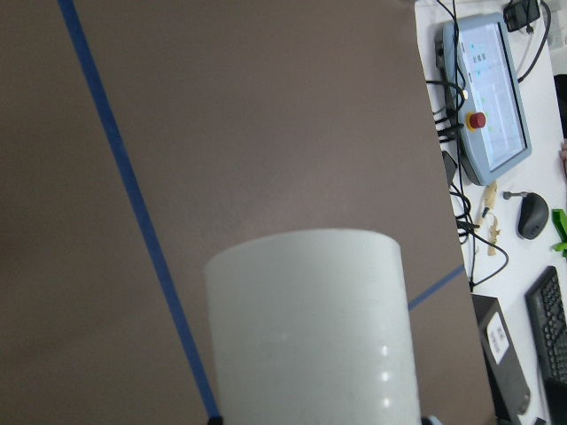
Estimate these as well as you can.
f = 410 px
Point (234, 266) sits 119 mm from the camera.
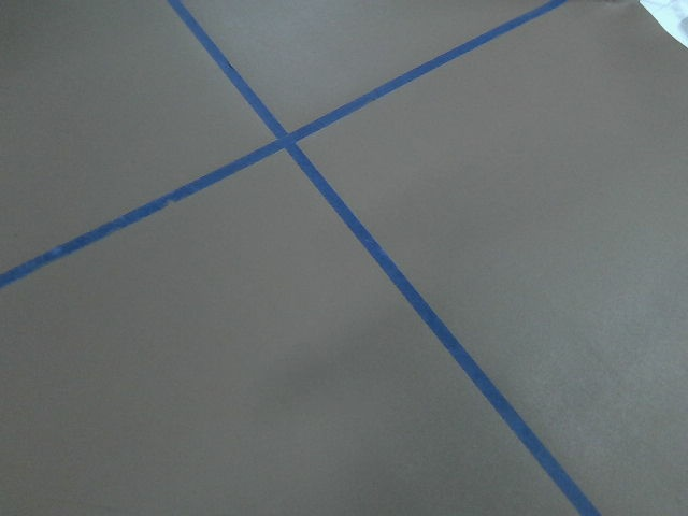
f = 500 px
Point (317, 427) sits 305 mm from the camera.
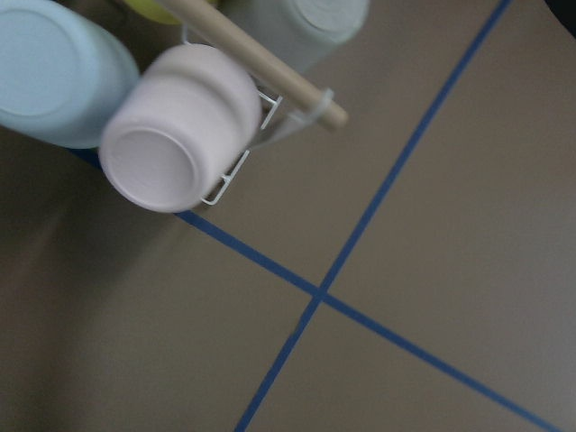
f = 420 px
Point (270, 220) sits 378 mm from the camera.
